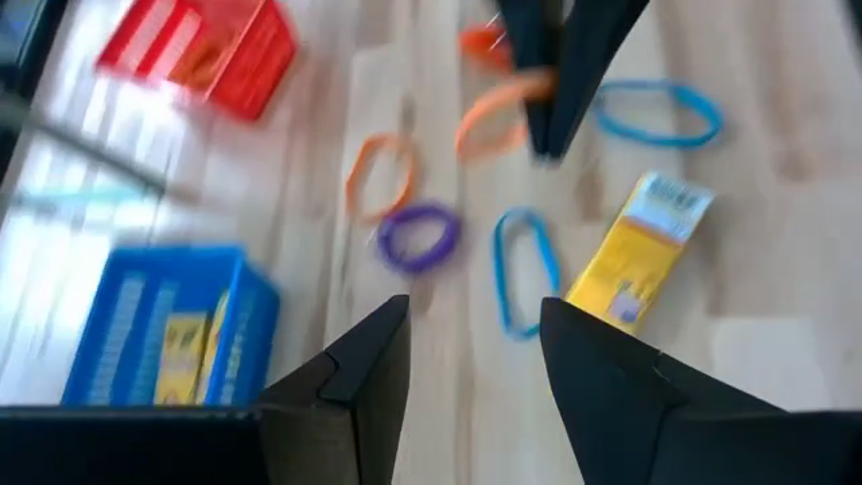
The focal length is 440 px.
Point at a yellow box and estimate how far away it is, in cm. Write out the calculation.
Position in the image: (614, 288)
Edge pixels: (611, 229), (672, 265)
Size in the image = sqrt((672 - 611)^2 + (265 - 229)^2) = 71 px
True size: about 3.5 cm
Depth = focal length * true size / size in the image = 440 * 3.5 / 71 = 21.7 cm
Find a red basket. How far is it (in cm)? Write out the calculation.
Position in the image: (208, 49)
Edge pixels: (121, 22), (287, 67)
Size in the image = sqrt((287 - 121)^2 + (67 - 22)^2) = 172 px
True size: about 15.4 cm
Depth = focal length * true size / size in the image = 440 * 15.4 / 172 = 39.4 cm
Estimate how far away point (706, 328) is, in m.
0.218
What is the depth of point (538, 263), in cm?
25.5
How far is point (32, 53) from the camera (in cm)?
49.6
